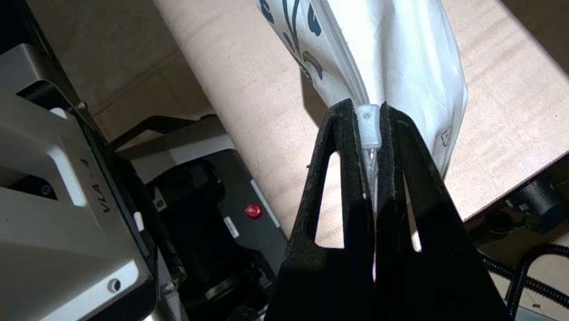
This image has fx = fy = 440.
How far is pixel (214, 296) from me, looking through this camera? 0.873 m
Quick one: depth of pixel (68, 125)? 0.455 m
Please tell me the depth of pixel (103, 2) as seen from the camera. 1.402 m
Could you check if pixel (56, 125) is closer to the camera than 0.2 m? No
